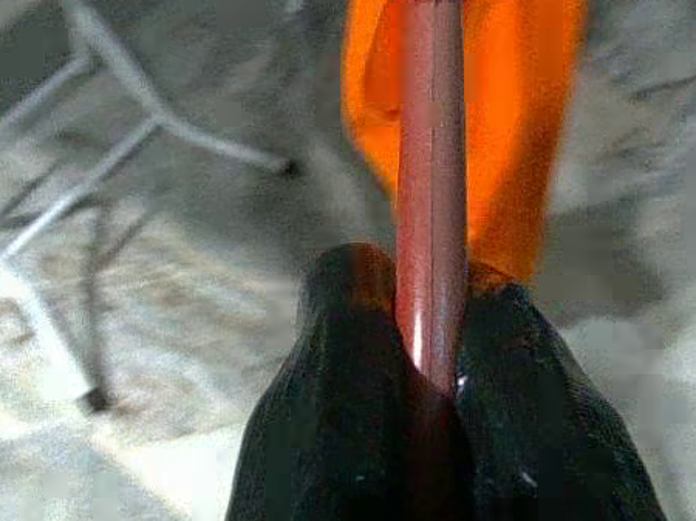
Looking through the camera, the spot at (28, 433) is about 86.4 cm away.
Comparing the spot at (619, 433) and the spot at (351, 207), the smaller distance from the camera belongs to the spot at (619, 433).
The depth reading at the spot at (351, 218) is 101.2 cm.
